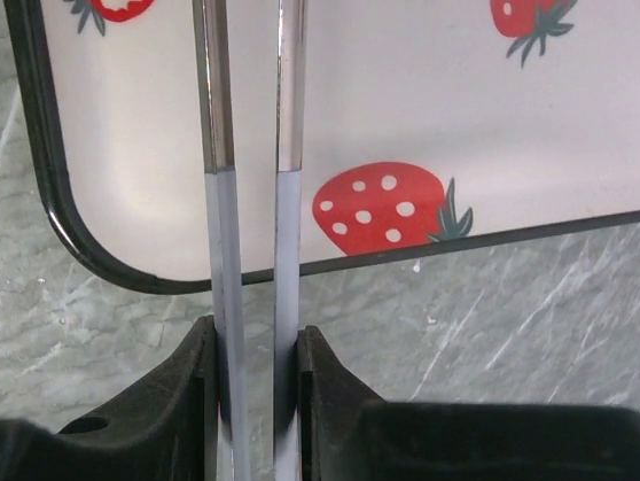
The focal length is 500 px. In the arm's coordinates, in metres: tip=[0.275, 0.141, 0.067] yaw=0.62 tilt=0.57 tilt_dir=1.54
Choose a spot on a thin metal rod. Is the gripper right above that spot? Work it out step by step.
Thin metal rod: at (291, 63)
Where the gripper would land: (215, 260)
Offset right in the image ≈ 0.013 m
Offset up in the image ≈ 0.075 m
Image right, in the arm's axes = (cos(yaw), sin(yaw)) = (cos(0.62), sin(0.62)) = (0.814, 0.581)
Image up, in the arm's axes = (-sin(yaw), cos(yaw)) = (-0.581, 0.814)
Move = offset right * image right + offset up * image up = 0.013 * (0.814, 0.581) + 0.075 * (-0.581, 0.814) = (-0.033, 0.069) m
Target = tip + move = (0.275, 0.141) + (-0.033, 0.069) = (0.242, 0.210) m
Distance to move = sqrt((-0.033)^2 + 0.069^2) = 0.076 m
Lined up (within 0.02 m)? 0.076 >= 0.02, so no
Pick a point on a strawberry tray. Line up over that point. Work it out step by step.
Strawberry tray: at (521, 119)
Where the gripper would land: (215, 260)
Offset right in the image ≈ 0.147 m
Offset up in the image ≈ 0.049 m
Image right, in the arm's axes = (cos(yaw), sin(yaw)) = (cos(0.62), sin(0.62)) = (0.814, 0.581)
Image up, in the arm's axes = (-sin(yaw), cos(yaw)) = (-0.581, 0.814)
Move = offset right * image right + offset up * image up = 0.147 * (0.814, 0.581) + 0.049 * (-0.581, 0.814) = (0.091, 0.125) m
Target = tip + move = (0.275, 0.141) + (0.091, 0.125) = (0.366, 0.266) m
Distance to move = sqrt(0.091^2 + 0.125^2) = 0.155 m
Lined up already (within 0.02 m)? 0.155 >= 0.02, so no
